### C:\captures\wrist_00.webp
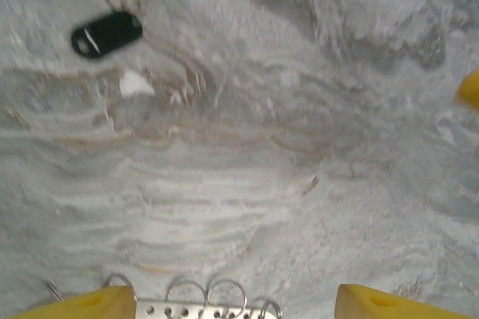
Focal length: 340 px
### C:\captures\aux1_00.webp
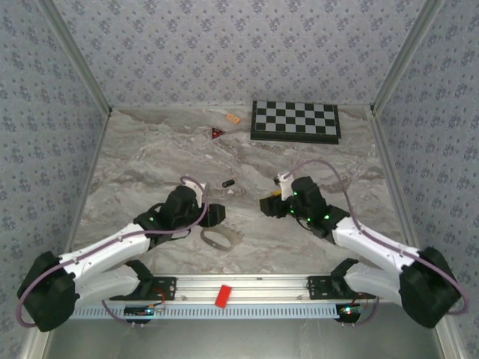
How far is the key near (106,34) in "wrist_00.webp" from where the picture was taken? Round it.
8 in.
